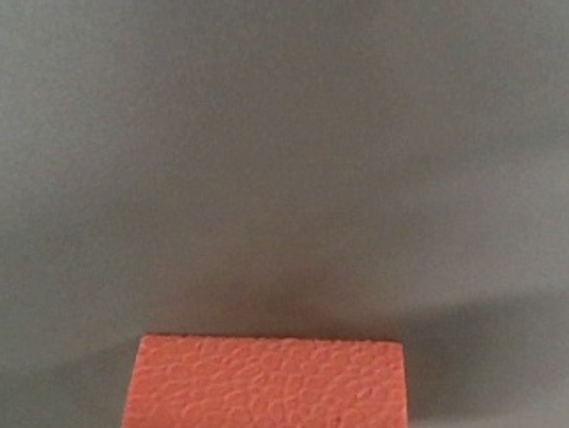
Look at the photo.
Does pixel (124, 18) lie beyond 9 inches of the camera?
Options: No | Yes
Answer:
No
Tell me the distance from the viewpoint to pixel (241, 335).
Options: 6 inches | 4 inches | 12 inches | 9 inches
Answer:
6 inches
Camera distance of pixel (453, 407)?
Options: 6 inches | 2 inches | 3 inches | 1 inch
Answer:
6 inches
